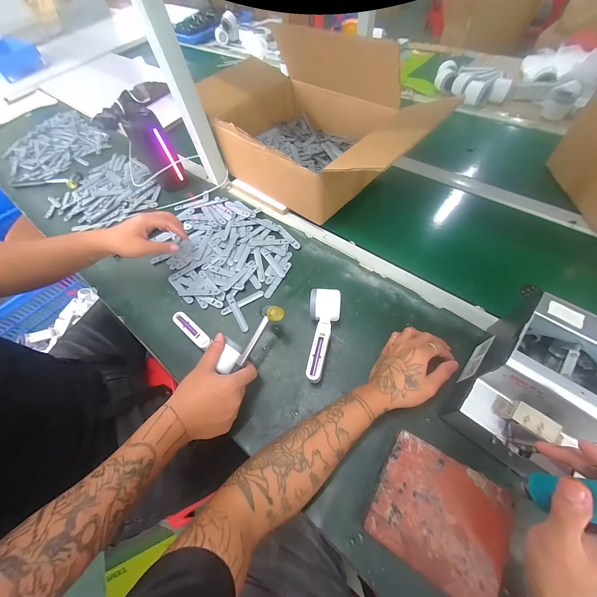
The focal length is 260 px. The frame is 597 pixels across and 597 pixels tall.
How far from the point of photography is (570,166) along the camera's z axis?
1.988 ft

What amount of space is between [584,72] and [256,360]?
4.060 ft

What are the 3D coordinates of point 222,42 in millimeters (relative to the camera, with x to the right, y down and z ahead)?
(-395, -1335, 1368)

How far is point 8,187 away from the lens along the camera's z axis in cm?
86.6

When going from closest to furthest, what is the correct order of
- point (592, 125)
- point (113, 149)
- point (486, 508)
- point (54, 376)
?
point (486, 508) < point (54, 376) < point (592, 125) < point (113, 149)

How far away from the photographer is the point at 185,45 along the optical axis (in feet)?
4.615

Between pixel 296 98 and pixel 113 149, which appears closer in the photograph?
pixel 296 98

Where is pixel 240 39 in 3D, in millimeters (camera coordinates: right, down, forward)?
(-295, -1321, 1337)

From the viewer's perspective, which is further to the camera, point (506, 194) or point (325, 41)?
point (506, 194)

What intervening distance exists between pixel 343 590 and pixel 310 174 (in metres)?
0.748

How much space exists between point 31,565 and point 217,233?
571 millimetres

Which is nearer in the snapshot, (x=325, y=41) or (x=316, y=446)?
(x=316, y=446)

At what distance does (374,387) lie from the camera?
15.38 inches

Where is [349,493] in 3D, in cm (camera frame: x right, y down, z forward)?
(7.2, 27.8, 37.3)

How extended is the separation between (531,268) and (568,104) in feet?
1.650

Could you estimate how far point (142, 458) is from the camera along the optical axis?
0.317 metres

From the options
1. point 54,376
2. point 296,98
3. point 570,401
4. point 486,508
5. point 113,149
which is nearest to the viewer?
point 570,401

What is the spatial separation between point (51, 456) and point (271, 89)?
0.916 meters

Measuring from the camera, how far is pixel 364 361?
18.44 inches

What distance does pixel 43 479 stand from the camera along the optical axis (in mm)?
356

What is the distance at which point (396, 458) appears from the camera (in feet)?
1.160

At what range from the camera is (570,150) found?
1.981 ft

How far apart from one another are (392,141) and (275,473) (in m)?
0.533
